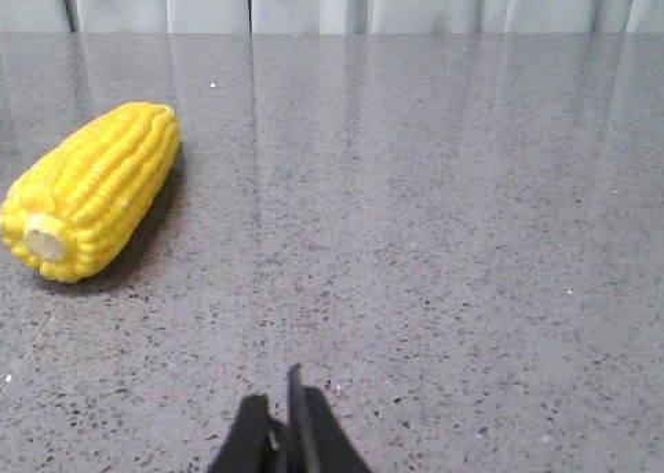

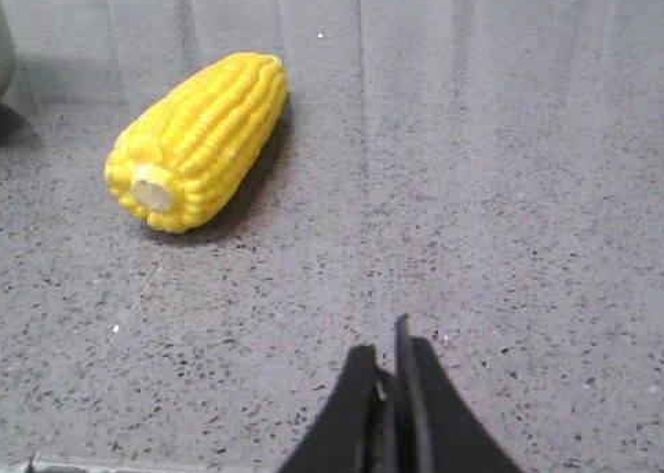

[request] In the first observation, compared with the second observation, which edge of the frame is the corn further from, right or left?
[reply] Right
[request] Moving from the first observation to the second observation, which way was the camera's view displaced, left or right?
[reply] Left
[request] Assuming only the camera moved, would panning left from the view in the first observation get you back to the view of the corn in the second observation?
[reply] Yes
